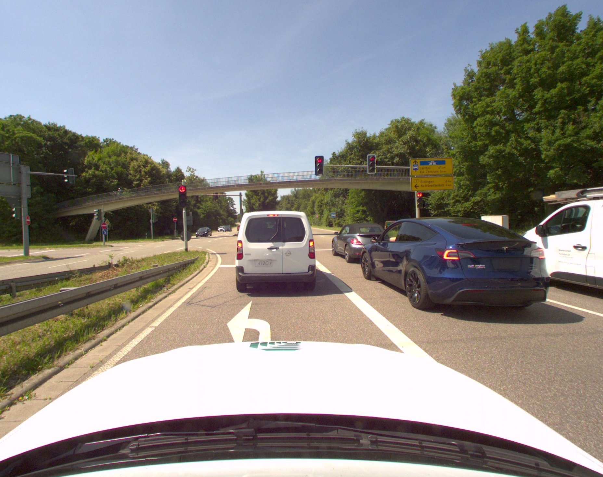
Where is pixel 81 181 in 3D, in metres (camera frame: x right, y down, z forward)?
(-35.66, -8.99, 47.23)

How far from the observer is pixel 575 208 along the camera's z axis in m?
7.91

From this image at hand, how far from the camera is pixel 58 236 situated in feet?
140

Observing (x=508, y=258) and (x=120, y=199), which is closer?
(x=508, y=258)

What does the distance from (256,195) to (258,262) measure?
141ft

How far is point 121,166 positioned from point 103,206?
15.3 m

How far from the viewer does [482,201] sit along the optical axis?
31333mm

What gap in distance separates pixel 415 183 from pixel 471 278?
64.6ft

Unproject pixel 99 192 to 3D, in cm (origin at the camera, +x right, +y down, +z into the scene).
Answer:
(-3323, -737, 4833)

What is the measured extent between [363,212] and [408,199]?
7734 millimetres

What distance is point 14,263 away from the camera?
16.0 m

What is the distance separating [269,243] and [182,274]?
3.62 metres

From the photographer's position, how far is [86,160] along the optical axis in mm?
47555

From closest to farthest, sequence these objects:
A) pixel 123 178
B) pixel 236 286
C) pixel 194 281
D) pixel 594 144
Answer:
pixel 236 286 → pixel 194 281 → pixel 594 144 → pixel 123 178

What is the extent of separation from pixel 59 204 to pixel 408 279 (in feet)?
197

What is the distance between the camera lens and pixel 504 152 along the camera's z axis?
21522 mm

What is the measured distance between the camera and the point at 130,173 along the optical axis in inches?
2169

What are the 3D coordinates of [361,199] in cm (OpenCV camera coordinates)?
(885, -586, 4838)

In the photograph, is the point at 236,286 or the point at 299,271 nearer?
the point at 299,271

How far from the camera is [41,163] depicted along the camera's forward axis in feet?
145

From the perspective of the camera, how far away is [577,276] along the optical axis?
6913 mm

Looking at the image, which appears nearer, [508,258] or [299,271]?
[508,258]

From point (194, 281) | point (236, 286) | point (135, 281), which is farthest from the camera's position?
point (194, 281)
